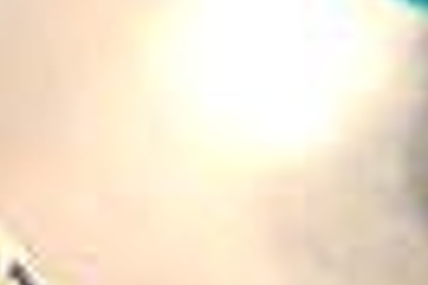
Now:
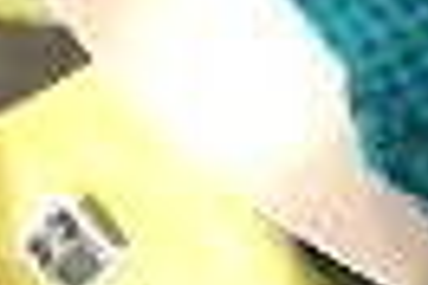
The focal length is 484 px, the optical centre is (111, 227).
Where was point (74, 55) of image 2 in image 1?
hidden
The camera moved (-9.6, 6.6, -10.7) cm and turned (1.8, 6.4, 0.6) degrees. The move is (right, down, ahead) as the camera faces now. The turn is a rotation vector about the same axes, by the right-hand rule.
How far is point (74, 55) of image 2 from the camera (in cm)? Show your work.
Match in image 1: hidden, so can't triangulate
Estimated depth ≈ 125.3 cm
